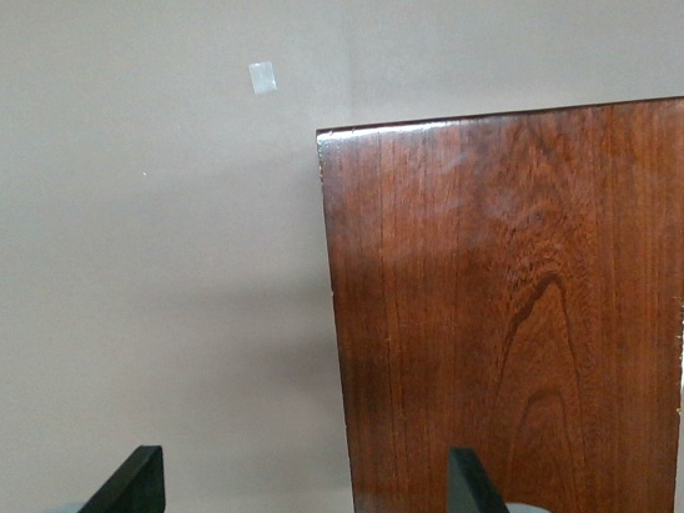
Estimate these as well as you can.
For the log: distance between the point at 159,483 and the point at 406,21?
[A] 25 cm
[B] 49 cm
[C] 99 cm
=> B
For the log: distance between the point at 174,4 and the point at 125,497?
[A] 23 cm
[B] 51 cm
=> B
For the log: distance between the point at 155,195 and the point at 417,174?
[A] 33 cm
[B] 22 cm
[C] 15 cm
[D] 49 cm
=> A
